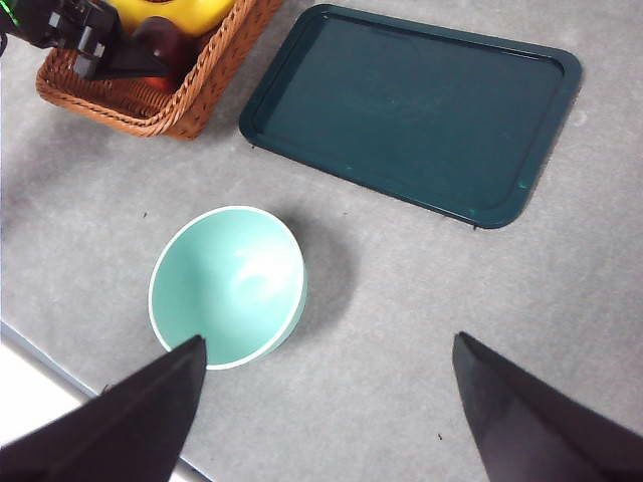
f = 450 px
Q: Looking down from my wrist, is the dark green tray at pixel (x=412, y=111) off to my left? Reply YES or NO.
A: NO
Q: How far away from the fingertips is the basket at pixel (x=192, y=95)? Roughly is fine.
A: Approximately 0.33 metres
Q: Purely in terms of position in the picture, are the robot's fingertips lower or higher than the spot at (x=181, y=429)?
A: Higher
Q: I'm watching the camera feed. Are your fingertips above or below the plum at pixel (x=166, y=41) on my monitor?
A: Below
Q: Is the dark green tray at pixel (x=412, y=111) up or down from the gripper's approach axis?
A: Up
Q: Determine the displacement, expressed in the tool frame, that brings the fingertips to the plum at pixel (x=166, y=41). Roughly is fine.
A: 0.15 metres left, then 0.09 metres up, then 0.36 metres forward
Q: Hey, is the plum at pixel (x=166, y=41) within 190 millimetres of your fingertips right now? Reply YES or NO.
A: NO
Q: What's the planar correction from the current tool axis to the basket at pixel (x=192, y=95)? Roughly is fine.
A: 0.12 metres left, then 0.05 metres up
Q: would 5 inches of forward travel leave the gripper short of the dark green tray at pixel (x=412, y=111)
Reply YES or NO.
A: YES
